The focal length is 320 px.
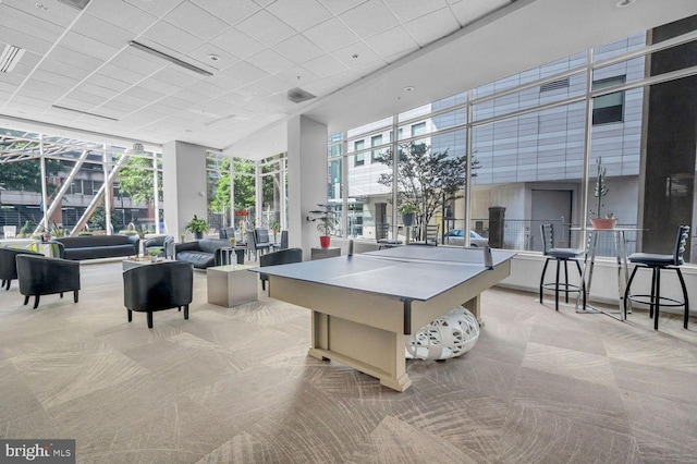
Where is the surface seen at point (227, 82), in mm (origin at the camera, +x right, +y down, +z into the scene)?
(-2126, -2622, 5516)

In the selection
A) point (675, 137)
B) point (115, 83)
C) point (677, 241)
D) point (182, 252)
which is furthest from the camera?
point (182, 252)

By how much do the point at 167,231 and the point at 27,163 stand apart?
12.3 ft

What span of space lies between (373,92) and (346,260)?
3884 millimetres

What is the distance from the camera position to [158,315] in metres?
4.08

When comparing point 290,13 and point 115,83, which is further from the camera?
point 115,83

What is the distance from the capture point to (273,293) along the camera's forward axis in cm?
247

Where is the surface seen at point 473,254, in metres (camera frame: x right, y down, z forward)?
(1.38, 0.25, 3.49)

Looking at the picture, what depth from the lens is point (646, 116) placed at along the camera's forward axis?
14.3 feet

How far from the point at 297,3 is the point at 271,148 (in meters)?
6.97

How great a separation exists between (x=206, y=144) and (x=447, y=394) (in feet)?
33.5

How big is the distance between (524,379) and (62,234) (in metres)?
10.4

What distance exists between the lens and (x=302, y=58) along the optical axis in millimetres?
4727

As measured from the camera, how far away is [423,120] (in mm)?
6707

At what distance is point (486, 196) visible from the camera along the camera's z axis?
5969mm

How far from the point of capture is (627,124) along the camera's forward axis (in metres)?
4.51

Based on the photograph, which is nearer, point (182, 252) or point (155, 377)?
point (155, 377)

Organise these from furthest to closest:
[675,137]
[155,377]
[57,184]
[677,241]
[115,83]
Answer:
1. [57,184]
2. [115,83]
3. [675,137]
4. [677,241]
5. [155,377]

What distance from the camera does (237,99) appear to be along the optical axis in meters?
6.32

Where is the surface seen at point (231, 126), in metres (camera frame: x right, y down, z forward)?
(-3.03, -2.72, 8.14)

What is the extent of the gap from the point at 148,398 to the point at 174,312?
7.32ft

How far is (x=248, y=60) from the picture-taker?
15.7ft
